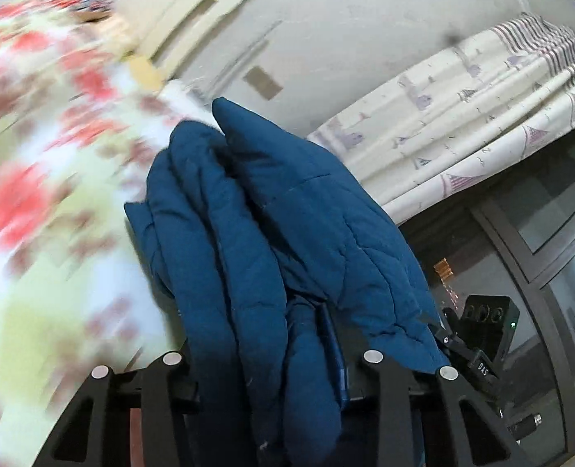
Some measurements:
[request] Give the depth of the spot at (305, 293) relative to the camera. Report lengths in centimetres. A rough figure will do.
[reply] The depth is 11 cm.
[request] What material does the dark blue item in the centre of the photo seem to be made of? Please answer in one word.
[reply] Fabric
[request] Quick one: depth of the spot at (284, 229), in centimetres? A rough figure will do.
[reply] The spot at (284, 229) sits about 12 cm away.
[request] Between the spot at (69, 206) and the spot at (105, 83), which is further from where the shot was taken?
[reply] The spot at (105, 83) is further.
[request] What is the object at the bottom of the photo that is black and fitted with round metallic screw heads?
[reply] It appears to be the gripper.
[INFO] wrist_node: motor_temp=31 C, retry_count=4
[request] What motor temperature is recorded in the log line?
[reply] 31 C
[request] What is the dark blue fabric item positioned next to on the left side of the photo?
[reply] The dark blue fabric item is next to a pale surface with a red floral pattern.
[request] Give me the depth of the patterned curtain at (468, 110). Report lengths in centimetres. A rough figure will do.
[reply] Maybe 69 cm.
